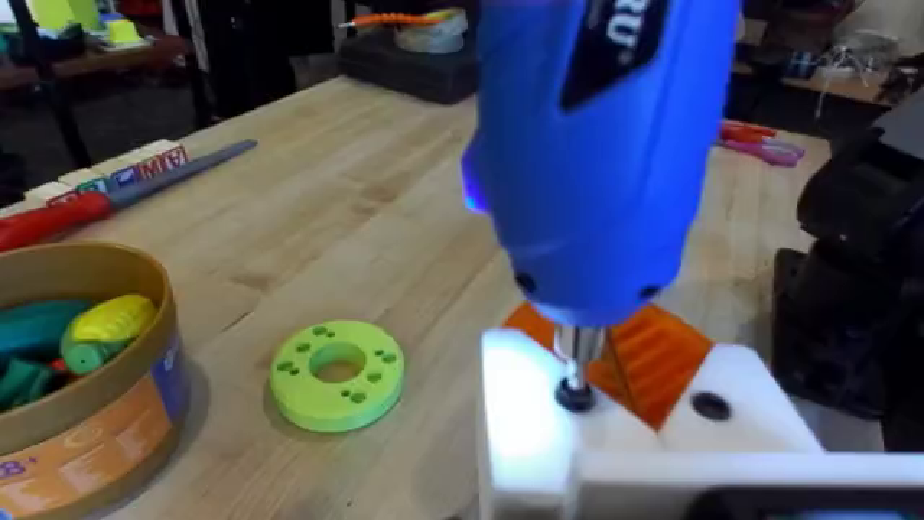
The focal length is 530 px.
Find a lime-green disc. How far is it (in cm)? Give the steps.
Location: (328, 406)
Endpoints: (270, 377), (402, 377)
Size in the image = 402 - 270 = 132 px
Physical size: about 8.5 cm
Depth = focal length * physical size / size in the image = 530 * 8.5 / 132 = 34.1 cm
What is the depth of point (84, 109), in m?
2.81
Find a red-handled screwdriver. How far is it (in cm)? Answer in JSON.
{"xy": [36, 224], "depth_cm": 46.1}
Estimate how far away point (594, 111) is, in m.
0.08
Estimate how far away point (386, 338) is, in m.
0.38
